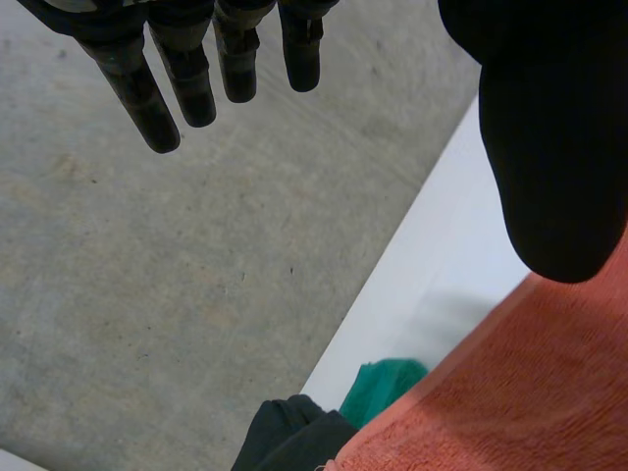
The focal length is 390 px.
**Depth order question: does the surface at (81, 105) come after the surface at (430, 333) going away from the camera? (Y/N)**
Y

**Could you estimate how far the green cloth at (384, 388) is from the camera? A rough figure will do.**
32 cm

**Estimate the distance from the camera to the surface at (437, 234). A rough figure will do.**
44 cm

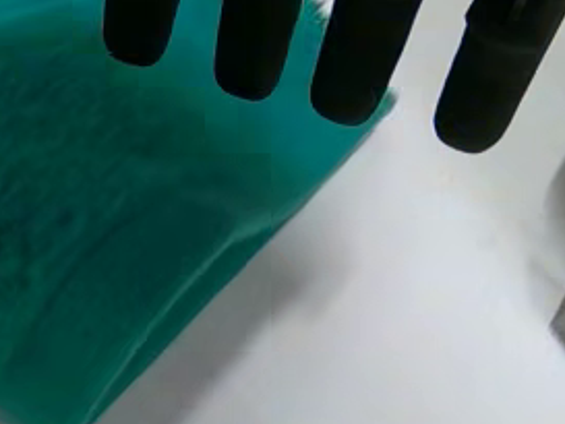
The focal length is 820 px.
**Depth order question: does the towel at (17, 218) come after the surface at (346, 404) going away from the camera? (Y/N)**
N

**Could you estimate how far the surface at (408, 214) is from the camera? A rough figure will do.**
27 cm

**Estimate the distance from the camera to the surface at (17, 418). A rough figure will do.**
13 cm

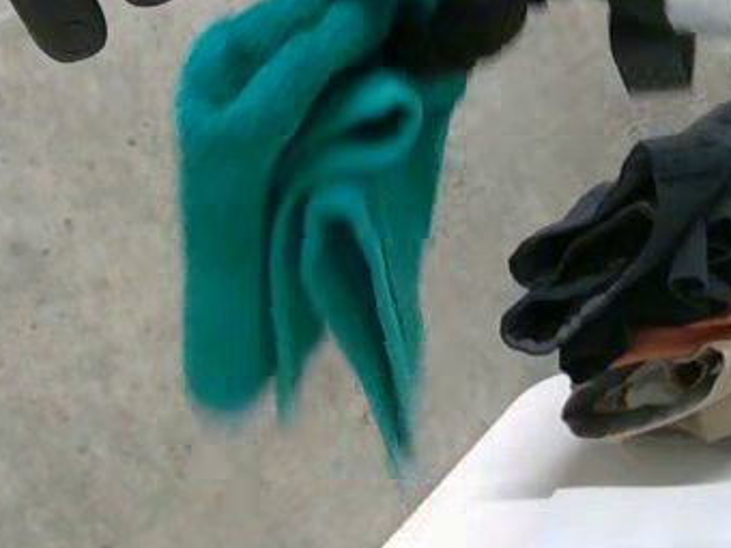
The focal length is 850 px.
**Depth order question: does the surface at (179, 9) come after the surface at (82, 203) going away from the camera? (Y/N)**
Y

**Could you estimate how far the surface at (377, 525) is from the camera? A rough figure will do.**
82 cm

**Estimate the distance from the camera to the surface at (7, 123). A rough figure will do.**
69 cm

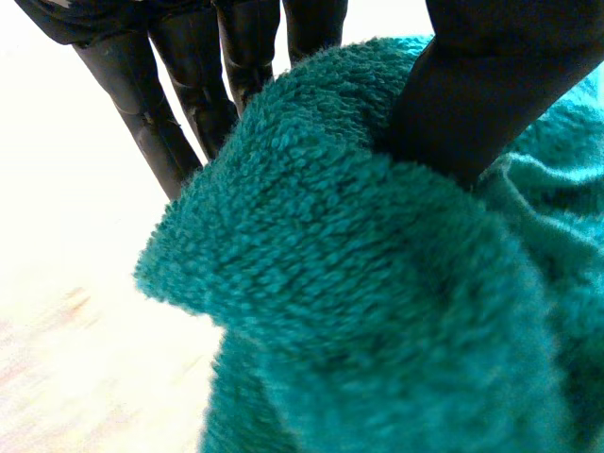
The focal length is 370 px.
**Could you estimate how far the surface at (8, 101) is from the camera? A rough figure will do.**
50 cm

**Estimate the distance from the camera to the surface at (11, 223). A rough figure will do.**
46 cm

